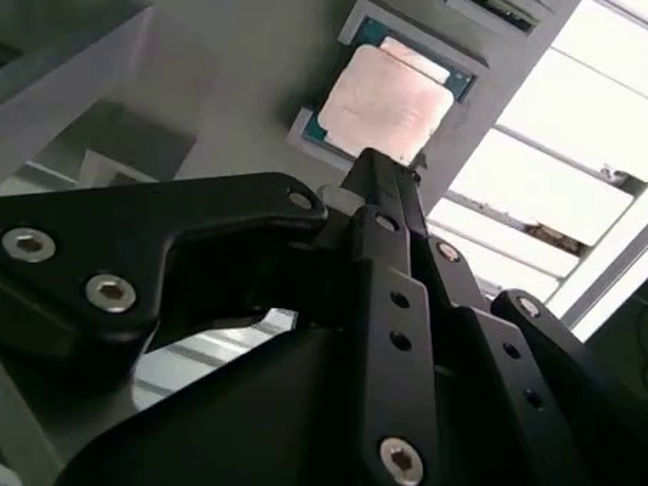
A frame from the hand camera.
The point at (545, 49) and the point at (574, 399): which one is nearer to the camera?

The point at (574, 399)

I'd like to know how much farther the point at (545, 175) is than the point at (384, 108) from where the camera is. Use centimetres. Round it. Spell it out.

Four centimetres

Find the distance between the point at (417, 59) and the camera. Use centimetres. Round it. Spell it out.

Twenty-one centimetres

